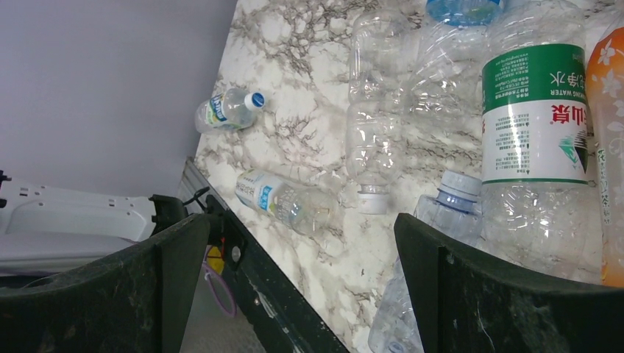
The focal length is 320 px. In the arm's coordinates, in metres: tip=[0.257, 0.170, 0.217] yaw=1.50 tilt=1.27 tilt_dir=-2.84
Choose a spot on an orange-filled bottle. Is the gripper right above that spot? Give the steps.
Orange-filled bottle: at (605, 66)
Where the gripper would land: (463, 229)
Gap right in the picture: about 0.105 m
Gap up in the picture: about 0.089 m
Picture right, in the arm's axes = (cos(yaw), sin(yaw)) = (cos(1.50), sin(1.50)) = (0.071, 0.997)
Picture up, in the arm's axes = (-sin(yaw), cos(yaw)) = (-0.997, 0.071)
Move = gap right * picture right + gap up * picture up = 0.105 * (0.071, 0.997) + 0.089 * (-0.997, 0.071) = (-0.081, 0.111) m
New position = tip + move = (0.257, 0.170) + (-0.081, 0.111) = (0.176, 0.281) m
Length of the move = sqrt((-0.081)^2 + 0.111^2) = 0.137 m
Lined up (within 0.02 m)? 0.137 >= 0.02, so no
